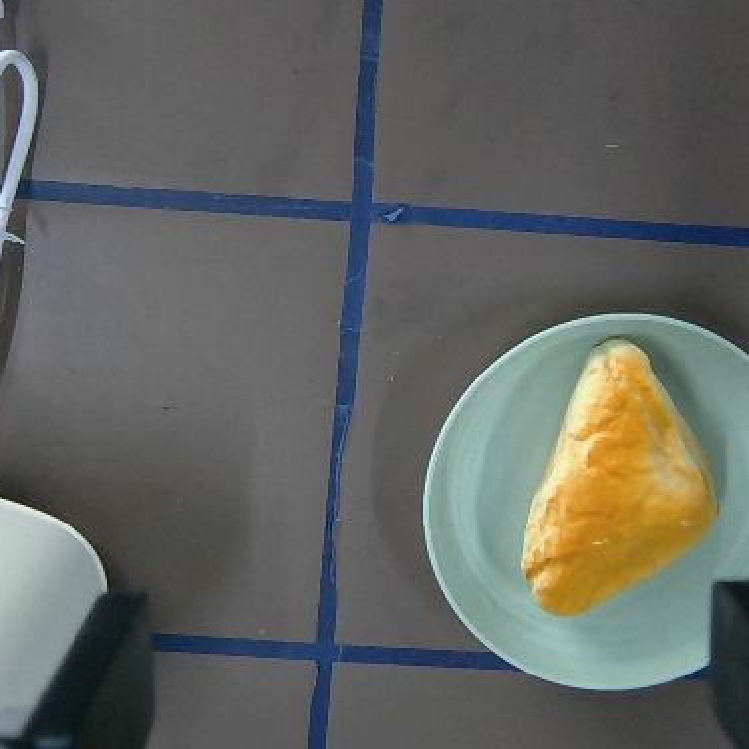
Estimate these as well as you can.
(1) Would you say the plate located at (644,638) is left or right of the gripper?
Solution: Right.
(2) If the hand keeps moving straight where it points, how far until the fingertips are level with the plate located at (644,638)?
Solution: Approx. 316 mm.
